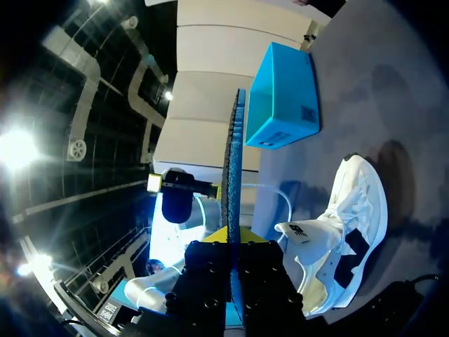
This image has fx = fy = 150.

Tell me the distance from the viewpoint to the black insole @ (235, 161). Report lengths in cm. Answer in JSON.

{"estimate_cm": 8.7}

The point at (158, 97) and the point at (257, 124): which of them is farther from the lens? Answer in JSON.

{"estimate": "point at (158, 97)"}

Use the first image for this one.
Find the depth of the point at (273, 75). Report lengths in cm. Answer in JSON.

{"estimate_cm": 31.8}

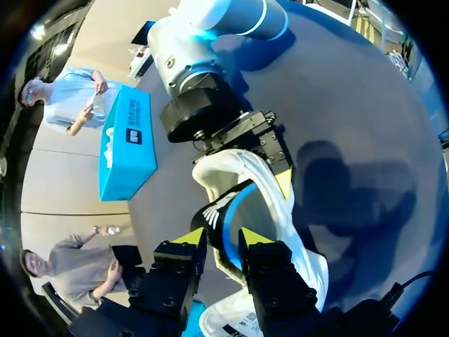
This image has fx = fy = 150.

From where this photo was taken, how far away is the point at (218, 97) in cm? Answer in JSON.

{"estimate_cm": 13.0}

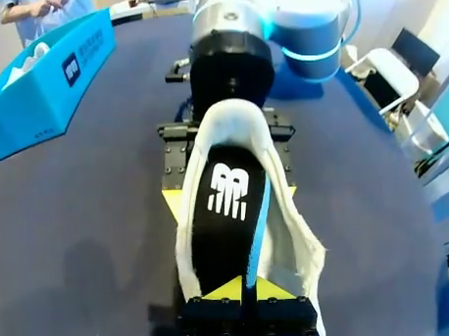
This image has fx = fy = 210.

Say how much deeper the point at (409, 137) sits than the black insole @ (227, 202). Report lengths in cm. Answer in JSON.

{"estimate_cm": 115.2}

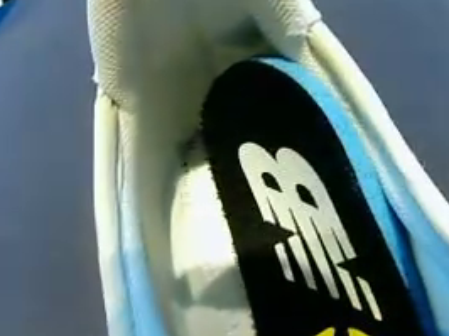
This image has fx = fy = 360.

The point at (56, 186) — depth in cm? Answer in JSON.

{"estimate_cm": 18.8}

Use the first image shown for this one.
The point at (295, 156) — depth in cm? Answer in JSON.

{"estimate_cm": 46.8}

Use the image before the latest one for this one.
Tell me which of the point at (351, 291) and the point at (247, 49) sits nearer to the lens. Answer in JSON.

{"estimate": "point at (247, 49)"}

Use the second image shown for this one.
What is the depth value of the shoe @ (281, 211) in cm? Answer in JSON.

{"estimate_cm": 13.2}

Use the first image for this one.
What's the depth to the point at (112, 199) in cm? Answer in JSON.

{"estimate_cm": 320.2}

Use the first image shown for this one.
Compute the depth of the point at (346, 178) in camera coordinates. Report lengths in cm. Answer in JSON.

{"estimate_cm": 17.9}

